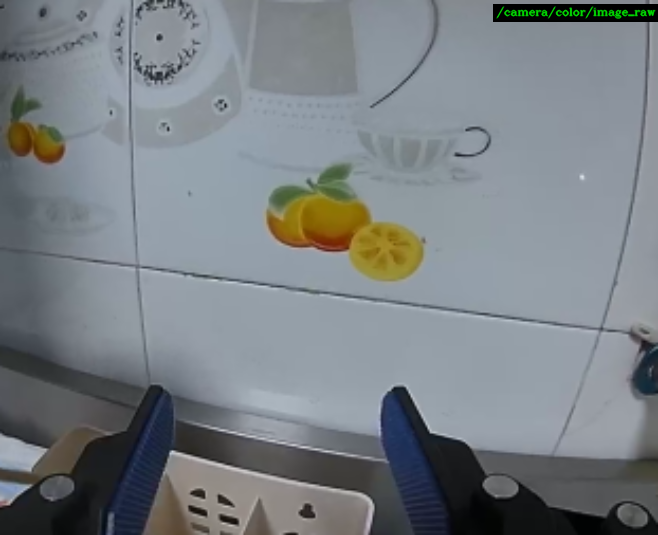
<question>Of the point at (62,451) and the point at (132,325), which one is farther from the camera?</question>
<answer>the point at (132,325)</answer>
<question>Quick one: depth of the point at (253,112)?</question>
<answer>0.280 m</answer>
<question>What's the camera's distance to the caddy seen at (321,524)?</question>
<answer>0.258 m</answer>
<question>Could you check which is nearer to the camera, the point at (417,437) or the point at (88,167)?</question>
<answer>the point at (417,437)</answer>
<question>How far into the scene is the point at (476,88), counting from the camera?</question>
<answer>0.253 m</answer>
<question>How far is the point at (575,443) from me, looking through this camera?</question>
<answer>0.318 m</answer>
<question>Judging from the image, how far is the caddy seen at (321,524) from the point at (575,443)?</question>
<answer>0.207 m</answer>
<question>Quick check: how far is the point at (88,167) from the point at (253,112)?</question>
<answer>0.134 m</answer>
